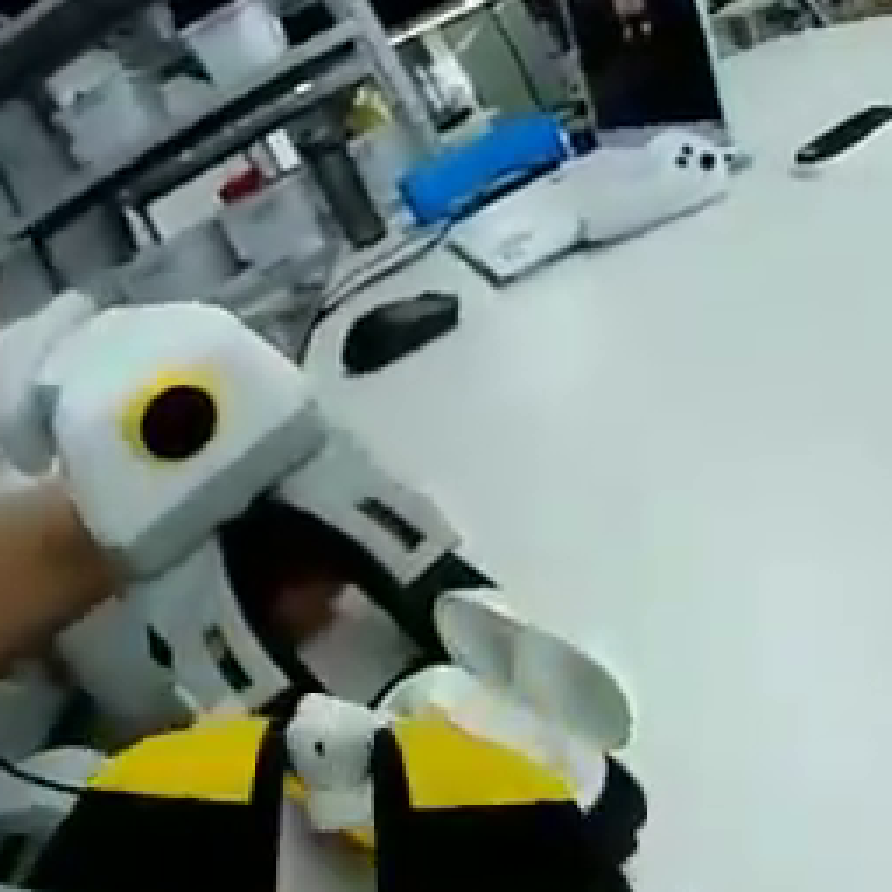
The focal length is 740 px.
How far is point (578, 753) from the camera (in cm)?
12.7
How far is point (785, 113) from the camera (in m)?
0.657
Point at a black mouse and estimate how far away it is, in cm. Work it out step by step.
Pixel: (397, 330)
Edge pixels: (339, 360), (456, 296)
Apparent size = √((456 − 339)² + (360 − 296)²) = 133 px
Real size ≈ 10.2 cm
Distance from the camera = focal length × real size / apparent size = 740 × 10.2 / 133 = 56.8 cm
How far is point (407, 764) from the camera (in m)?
0.094
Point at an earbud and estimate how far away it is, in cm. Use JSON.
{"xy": [327, 750], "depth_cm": 11.2}
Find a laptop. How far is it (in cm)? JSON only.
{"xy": [620, 15], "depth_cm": 66.4}
